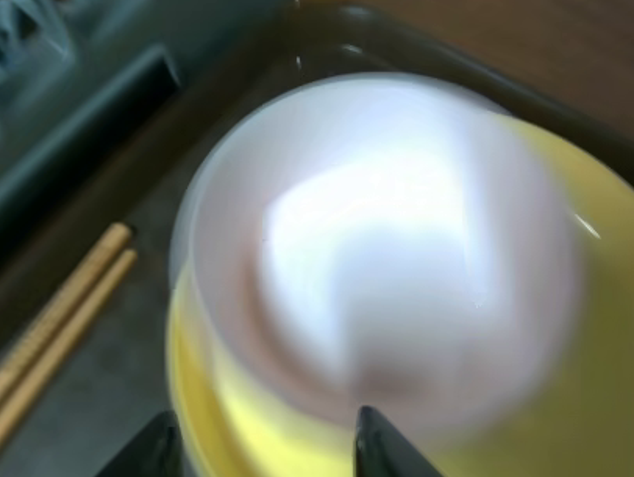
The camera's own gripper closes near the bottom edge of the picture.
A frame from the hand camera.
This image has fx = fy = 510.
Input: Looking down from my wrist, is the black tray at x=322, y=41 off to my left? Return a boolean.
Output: False
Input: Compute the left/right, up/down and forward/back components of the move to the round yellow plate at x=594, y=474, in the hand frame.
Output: Move 0.111 metres right, 0.060 metres down and 0.052 metres forward.
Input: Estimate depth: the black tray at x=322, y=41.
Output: Roughly 0.245 metres from the viewpoint.
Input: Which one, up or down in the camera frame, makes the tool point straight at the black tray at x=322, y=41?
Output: That's a move up.
